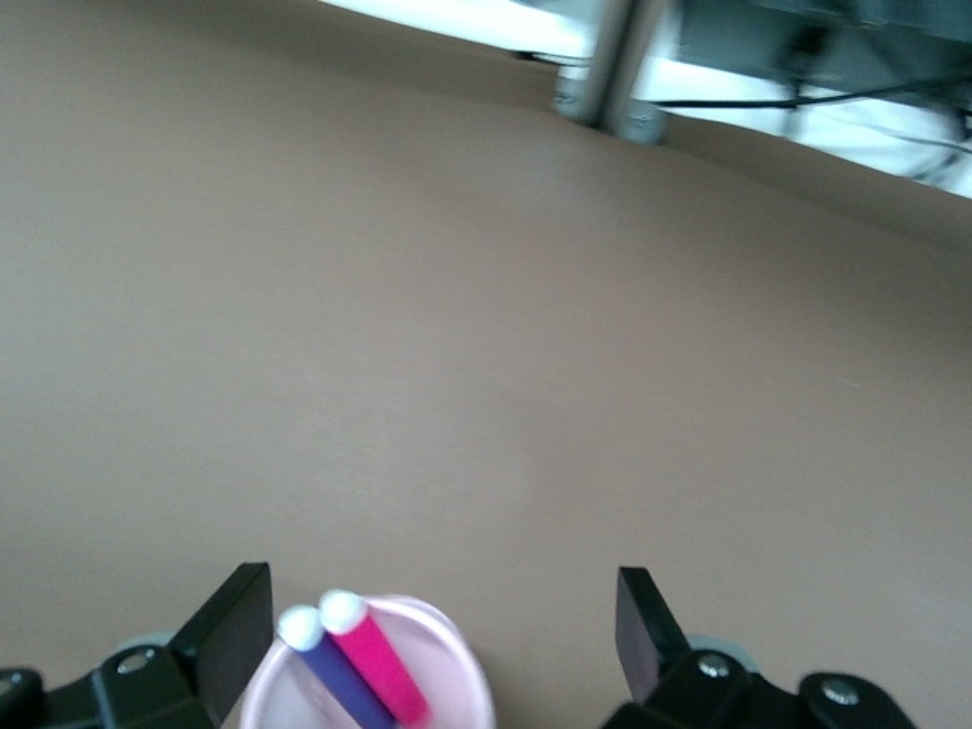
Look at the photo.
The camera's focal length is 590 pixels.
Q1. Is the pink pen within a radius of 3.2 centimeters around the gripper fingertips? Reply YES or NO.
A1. NO

